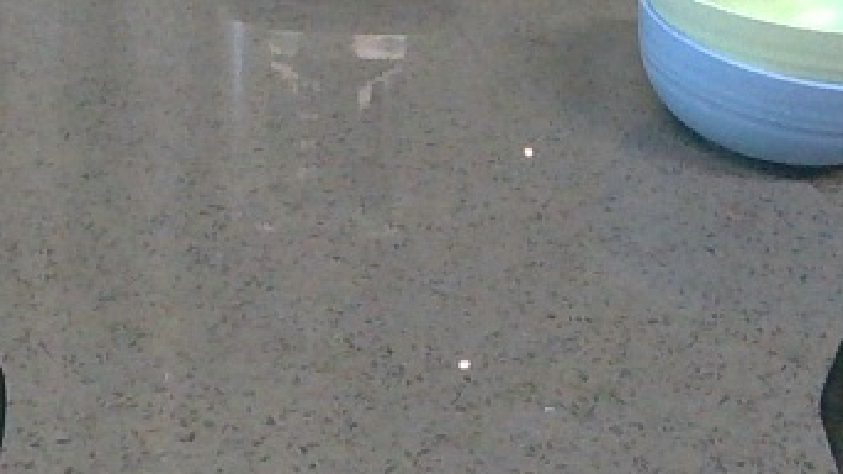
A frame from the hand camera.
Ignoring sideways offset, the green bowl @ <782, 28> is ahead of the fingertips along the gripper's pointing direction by 26.2 centimeters.
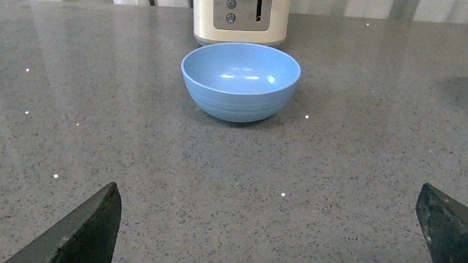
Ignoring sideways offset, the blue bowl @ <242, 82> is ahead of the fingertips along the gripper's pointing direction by 35.7 centimeters.
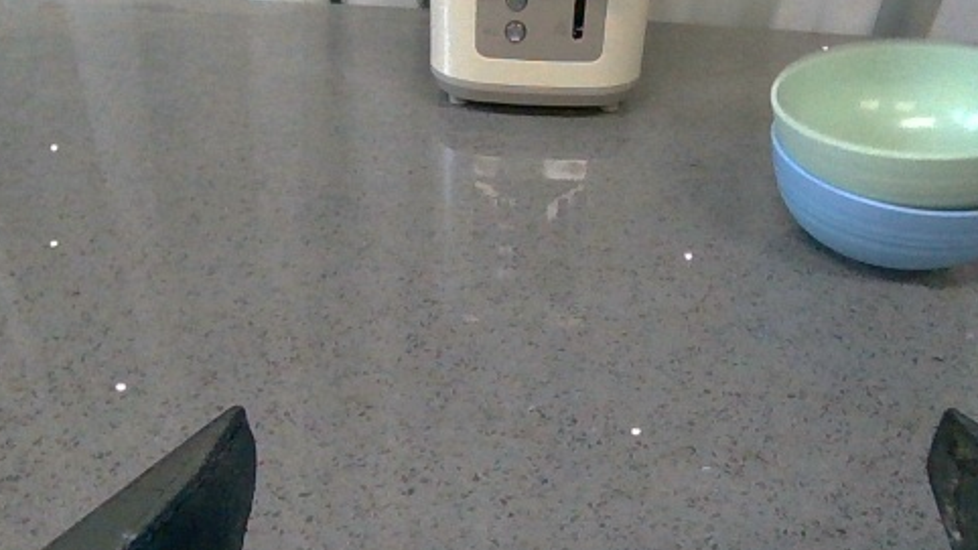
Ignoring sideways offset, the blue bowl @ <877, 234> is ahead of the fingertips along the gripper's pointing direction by 26.6 centimeters.
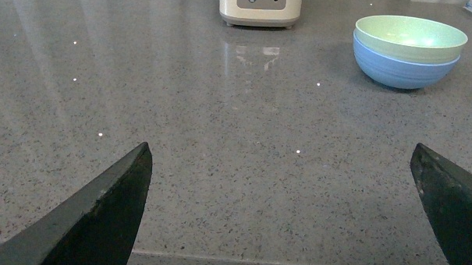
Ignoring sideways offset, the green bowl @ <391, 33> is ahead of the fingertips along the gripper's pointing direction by 37.4 centimeters.
